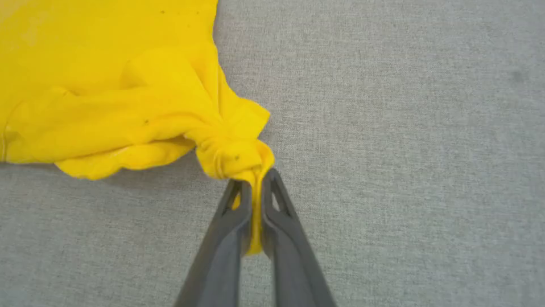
Question: Give the depth of the garment at (52, 58) relative to the camera. [cm]
Answer: 20.3

Question: I'd like the distance from the camera to the spot at pixel (130, 40). [cm]
Answer: 20.6

Question: distance camera the spot at pixel (235, 101)
[cm]
Answer: 15.9

Question: What is the depth value of the spot at pixel (457, 38) in cm?
Answer: 20.4

Question: What's the depth of the spot at pixel (12, 158) in this frame in cm?
Answer: 17.2

Question: Checking: how far is the garment at (52, 58) from the spot at pixel (457, 38) in cm?
Answer: 30.2

